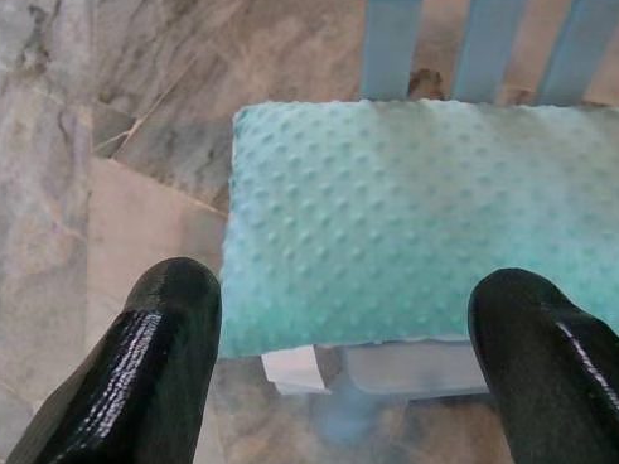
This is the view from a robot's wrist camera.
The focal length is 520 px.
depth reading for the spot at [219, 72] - 1009 millimeters.
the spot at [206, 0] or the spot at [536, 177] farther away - The spot at [206, 0].
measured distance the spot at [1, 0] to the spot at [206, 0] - 430 millimeters.
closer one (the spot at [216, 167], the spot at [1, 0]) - The spot at [216, 167].
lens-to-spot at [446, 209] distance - 427 millimeters.
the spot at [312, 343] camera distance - 436 millimeters.
